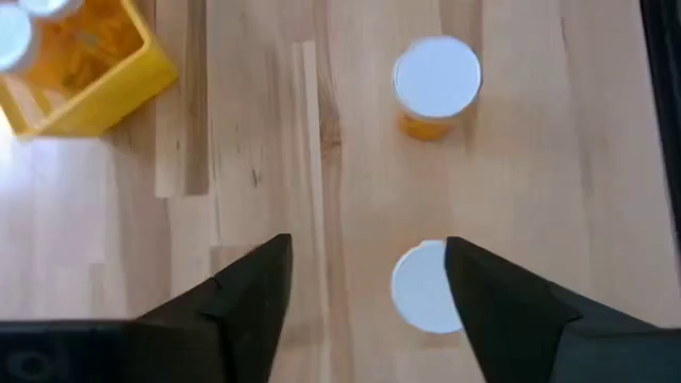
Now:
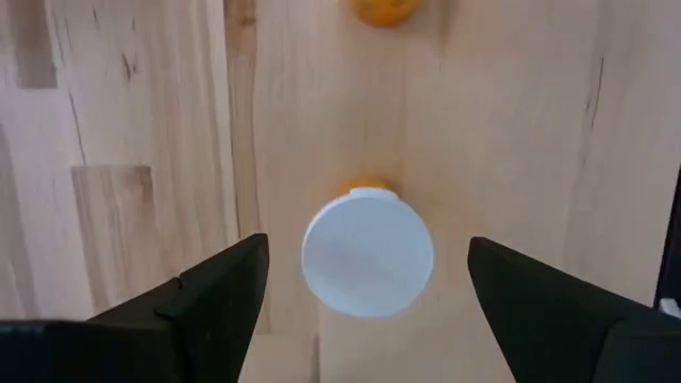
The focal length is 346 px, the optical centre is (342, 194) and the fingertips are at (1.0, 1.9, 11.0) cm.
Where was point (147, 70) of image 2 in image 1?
[268, 179]
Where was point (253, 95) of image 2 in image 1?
[340, 191]
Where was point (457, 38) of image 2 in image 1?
[479, 146]
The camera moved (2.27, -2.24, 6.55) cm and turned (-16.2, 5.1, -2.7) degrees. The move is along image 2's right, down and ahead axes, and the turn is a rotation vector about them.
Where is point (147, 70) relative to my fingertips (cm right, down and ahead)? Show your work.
Same point in image 1: (268, 179)
Lens distortion: small
Without the rotation = (268, 179) rotated by (16.2, -5.1, 2.7) degrees = (233, 71)
Disparity in x = 233 - 147 = 86 px
Pixels from centre = 233 - 342 = -109 px
Depth = (focal length * move right - pixels from centre * move ahead) / disparity = (346 * 2.27 - (-109) * 6.55) / 86 = (785.42 - (-713.95)) / 86 = 1499.37 / 86 = 17.4 cm
Right of the camera: about -10.0 cm
Down from the camera: about -6.3 cm
Offset = (right, down, depth) - fingertips = (-10.0, -6.3, 17.4) - (1.0, 1.9, 11.0) = (-11.0, -8.2, 6.4) cm
Is that point where the fingertips would close? no
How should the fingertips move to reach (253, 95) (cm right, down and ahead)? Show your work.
Same point in image 1: (340, 191)
Lens distortion: small
Without the rotation = (340, 191) rotated by (16.2, -5.1, 2.7) degrees = (311, 89)
Disparity in x = 311 - 253 = 58 px
Pixels from centre = 311 - 342 = -31 px
Depth = (focal length * move right - pixels from centre * move ahead) / disparity = (346 * 2.27 - (-31) * 6.55) / 58 = (785.42 - (-203.05)) / 58 = 988.47 / 58 = 17.0 cm
Right of the camera = (x - centre x) * depth / focal length = (253 - 342) * 17.0 / 346 = -4.4 cm
Down from the camera = (y - centre y) * depth / focal length = (95 - 194) * 17.0 / 346 = -4.9 cm
Offset = (right, down, depth) - fingertips = (-4.4, -4.9, 17.0) - (1.0, 1.9, 11.0) = (-5.4, -6.8, 6.0) cm
Is that point where the fingertips would close? no
